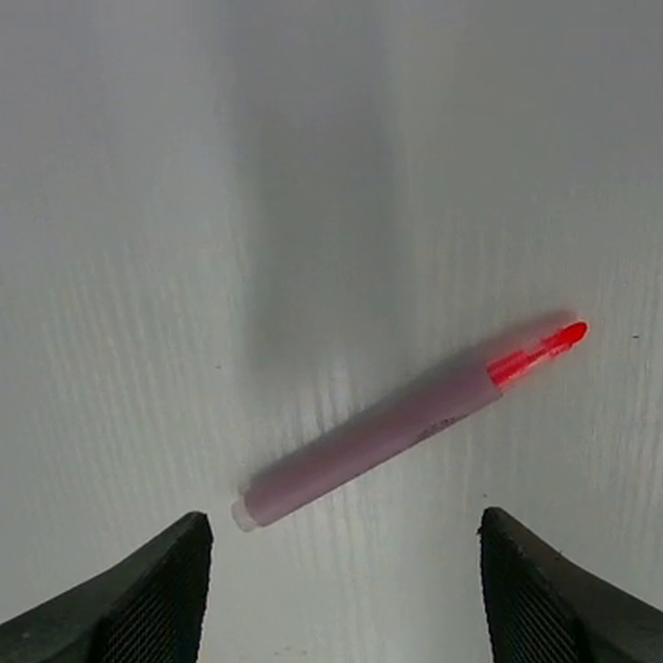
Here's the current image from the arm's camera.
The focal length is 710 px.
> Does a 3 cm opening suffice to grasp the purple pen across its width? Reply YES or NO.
YES
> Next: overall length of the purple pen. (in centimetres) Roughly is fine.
It measures roughly 11 cm.
